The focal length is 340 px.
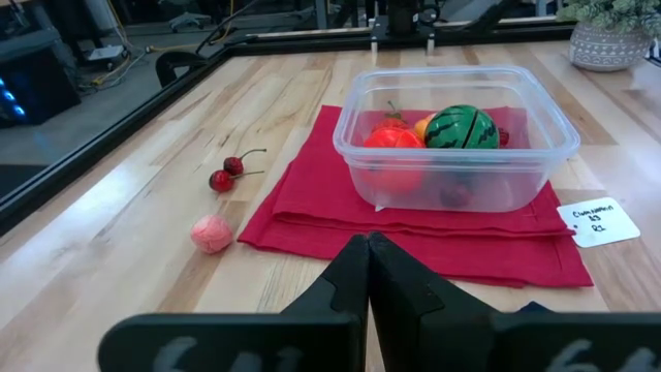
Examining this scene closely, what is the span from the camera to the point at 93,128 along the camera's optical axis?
8.014 ft

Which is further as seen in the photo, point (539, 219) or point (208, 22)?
point (208, 22)

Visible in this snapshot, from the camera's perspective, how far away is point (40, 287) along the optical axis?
0.257 meters

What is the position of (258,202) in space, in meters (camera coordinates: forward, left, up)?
(0.317, 0.071, -0.012)

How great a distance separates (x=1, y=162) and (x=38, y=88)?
0.762m

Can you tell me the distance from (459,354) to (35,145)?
122.12 inches

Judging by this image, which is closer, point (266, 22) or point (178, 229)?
point (178, 229)

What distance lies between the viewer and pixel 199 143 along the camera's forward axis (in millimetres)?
424

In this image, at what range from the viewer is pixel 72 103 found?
2.842 metres

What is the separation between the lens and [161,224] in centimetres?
30.4

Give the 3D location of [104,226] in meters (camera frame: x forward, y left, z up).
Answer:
(0.309, 0.213, -0.035)

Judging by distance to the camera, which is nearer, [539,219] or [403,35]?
[539,219]

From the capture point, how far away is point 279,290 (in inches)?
9.26

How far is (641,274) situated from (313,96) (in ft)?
1.384

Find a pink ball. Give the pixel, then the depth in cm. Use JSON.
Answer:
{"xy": [212, 233], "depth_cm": 26.0}

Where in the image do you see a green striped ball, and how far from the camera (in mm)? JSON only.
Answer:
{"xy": [462, 126], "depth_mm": 269}

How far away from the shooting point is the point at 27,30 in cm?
298.4

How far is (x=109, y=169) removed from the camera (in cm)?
39.3

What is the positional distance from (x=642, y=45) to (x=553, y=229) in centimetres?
39.8
